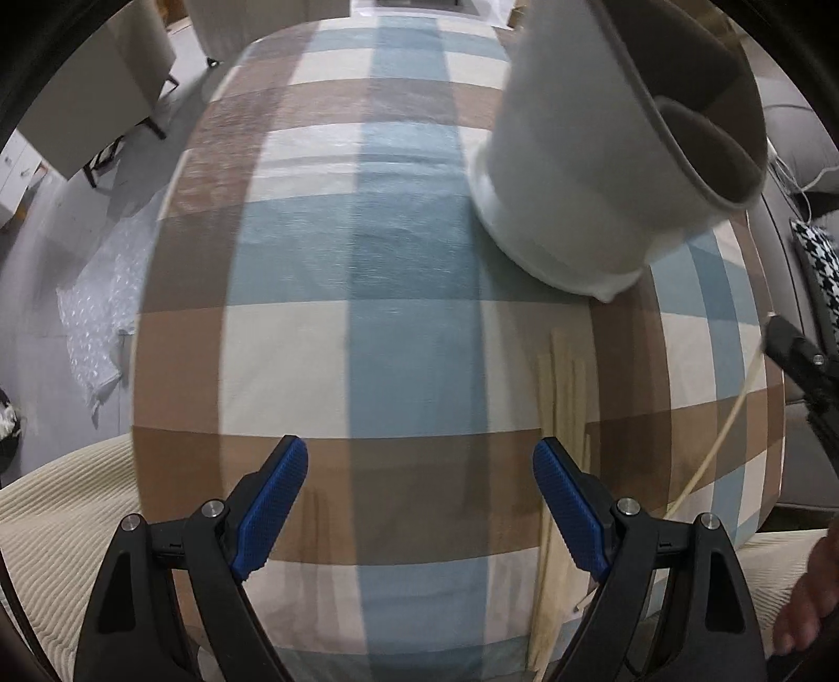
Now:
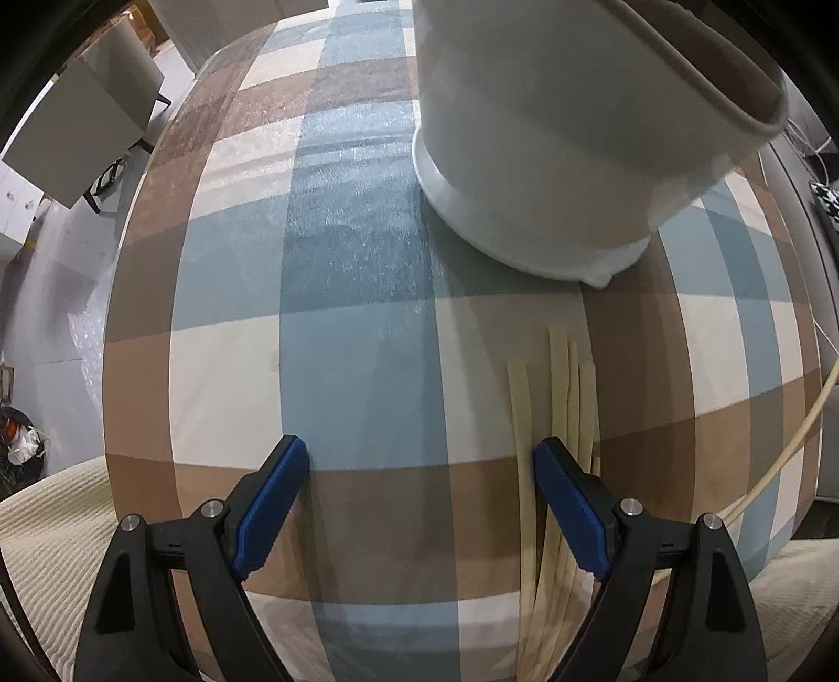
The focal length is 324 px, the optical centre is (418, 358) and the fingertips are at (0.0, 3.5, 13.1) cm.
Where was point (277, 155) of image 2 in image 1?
[338, 156]
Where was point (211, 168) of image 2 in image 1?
[267, 156]
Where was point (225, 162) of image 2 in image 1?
[283, 153]
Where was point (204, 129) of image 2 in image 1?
[255, 116]
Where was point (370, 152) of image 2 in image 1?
[426, 169]
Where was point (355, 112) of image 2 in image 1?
[410, 129]
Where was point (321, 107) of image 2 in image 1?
[377, 117]
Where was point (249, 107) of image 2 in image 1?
[303, 103]
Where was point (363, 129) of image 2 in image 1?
[419, 146]
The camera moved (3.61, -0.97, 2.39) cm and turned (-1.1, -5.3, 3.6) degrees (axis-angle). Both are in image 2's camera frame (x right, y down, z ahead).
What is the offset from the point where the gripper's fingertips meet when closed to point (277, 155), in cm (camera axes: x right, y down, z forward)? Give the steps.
Match in image 1: (338, 156)
Lens distortion: too large to triangulate
Estimated depth ≈ 13.7 cm
Right of the camera ≈ -7.6 cm
Down from the camera ≈ -10.9 cm
Offset = (right, down, depth) - fingertips = (-7.6, -10.9, 13.7) - (0.0, 3.5, 13.1) = (-7.6, -14.4, 0.6) cm
Between the fingers? no
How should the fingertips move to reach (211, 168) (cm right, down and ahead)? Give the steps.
Match in image 1: (267, 156)
Lens distortion: too large to triangulate
Estimated depth ≈ 13.7 cm
Right of the camera ≈ -12.2 cm
Down from the camera ≈ -11.2 cm
Offset = (right, down, depth) - fingertips = (-12.2, -11.2, 13.7) - (0.0, 3.5, 13.1) = (-12.2, -14.7, 0.6) cm
Between the fingers? no
